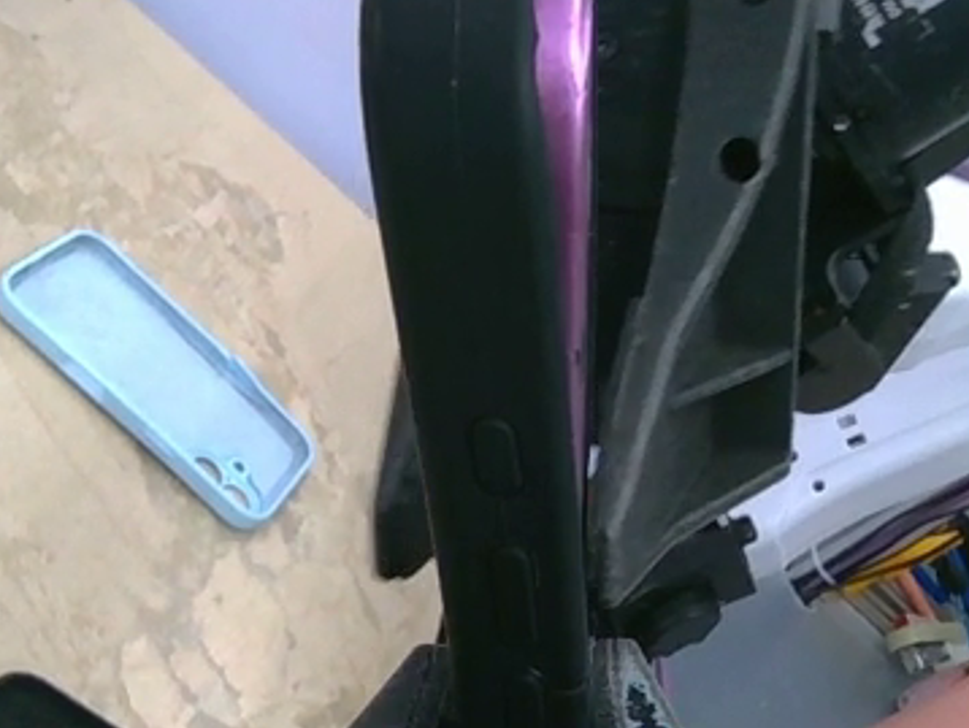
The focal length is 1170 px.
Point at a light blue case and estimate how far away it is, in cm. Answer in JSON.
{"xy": [85, 307], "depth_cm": 51.9}
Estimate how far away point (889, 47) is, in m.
0.282
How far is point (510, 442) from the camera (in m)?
0.084
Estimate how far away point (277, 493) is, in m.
0.544
